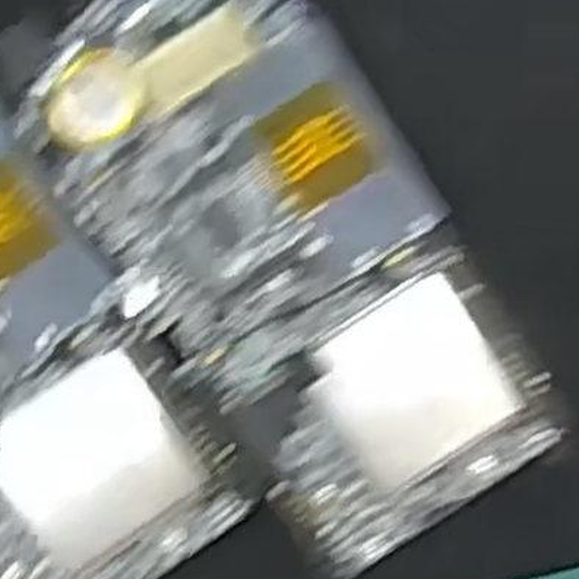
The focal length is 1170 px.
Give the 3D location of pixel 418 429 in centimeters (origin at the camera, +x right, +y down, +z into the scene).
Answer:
(3.2, 3.4, 28.5)

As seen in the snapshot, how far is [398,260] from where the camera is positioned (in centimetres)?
28.9

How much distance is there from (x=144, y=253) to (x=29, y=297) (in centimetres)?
3.0

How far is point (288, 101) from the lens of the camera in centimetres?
28.8

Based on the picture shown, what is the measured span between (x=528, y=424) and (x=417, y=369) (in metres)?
0.03

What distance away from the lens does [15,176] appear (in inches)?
11.32

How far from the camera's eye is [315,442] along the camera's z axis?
28.6 centimetres

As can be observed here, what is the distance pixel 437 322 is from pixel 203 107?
7.8cm

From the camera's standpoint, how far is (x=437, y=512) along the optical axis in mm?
288

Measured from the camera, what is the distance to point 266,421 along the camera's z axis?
28.8 centimetres

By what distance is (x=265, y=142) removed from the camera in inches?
11.36

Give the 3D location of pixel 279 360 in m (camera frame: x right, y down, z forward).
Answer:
(-0.002, 0.018, 0.288)

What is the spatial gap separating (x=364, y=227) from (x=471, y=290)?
30 millimetres

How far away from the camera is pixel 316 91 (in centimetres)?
28.8

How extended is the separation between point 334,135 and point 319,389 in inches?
2.44

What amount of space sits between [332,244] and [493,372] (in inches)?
1.97

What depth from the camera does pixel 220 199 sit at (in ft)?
0.95

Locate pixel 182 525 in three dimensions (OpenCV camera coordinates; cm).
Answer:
(-2.6, 5.8, 28.4)
